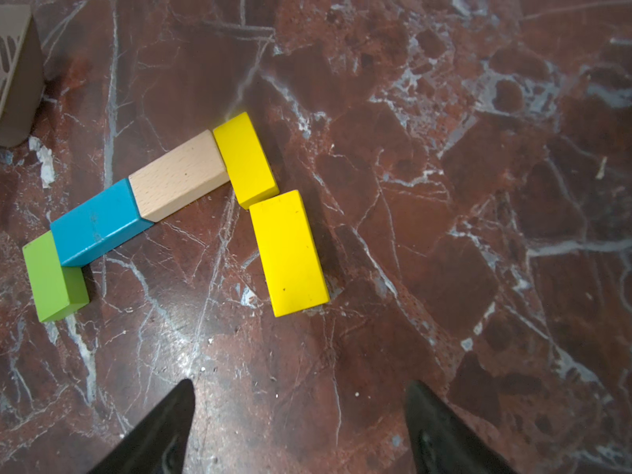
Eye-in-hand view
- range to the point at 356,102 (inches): 6.7
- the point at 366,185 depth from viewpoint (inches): 6.4
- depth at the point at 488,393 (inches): 5.5
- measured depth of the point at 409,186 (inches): 6.3
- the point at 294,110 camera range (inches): 6.8
